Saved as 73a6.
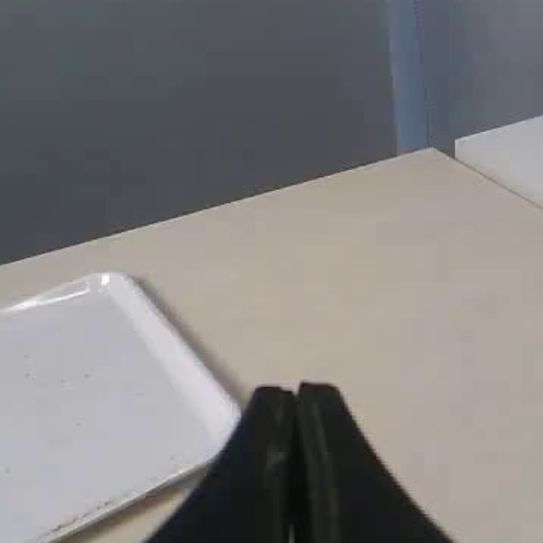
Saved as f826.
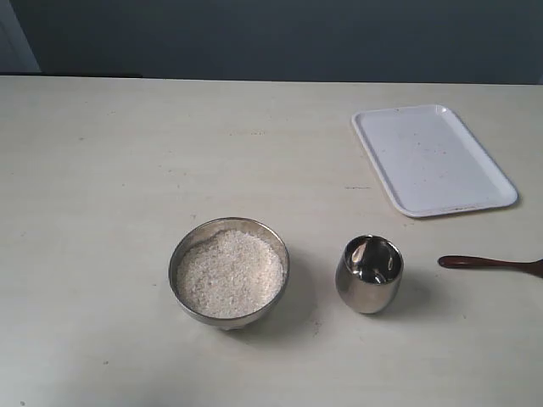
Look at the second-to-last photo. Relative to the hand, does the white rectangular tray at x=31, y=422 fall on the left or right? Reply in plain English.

It's left for the white rectangular tray at x=31, y=422.

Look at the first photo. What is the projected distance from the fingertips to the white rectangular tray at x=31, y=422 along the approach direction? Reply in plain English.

The white rectangular tray at x=31, y=422 is 28.8 centimetres ahead.

